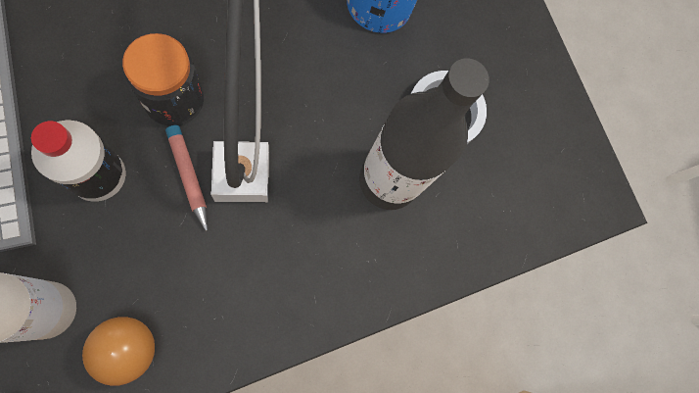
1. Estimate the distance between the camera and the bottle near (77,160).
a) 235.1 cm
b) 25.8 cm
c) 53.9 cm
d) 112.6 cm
c) 53.9 cm
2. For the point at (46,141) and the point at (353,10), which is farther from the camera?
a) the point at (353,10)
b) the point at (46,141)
a) the point at (353,10)
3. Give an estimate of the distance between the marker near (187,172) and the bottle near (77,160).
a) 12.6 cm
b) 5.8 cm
a) 12.6 cm
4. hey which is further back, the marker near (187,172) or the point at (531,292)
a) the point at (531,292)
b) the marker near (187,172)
a) the point at (531,292)
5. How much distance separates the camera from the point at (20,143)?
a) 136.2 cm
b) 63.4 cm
b) 63.4 cm
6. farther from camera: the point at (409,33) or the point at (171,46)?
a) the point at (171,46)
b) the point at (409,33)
b) the point at (409,33)
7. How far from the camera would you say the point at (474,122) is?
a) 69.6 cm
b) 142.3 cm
a) 69.6 cm
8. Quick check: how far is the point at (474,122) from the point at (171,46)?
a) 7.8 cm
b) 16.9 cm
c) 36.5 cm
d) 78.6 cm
c) 36.5 cm
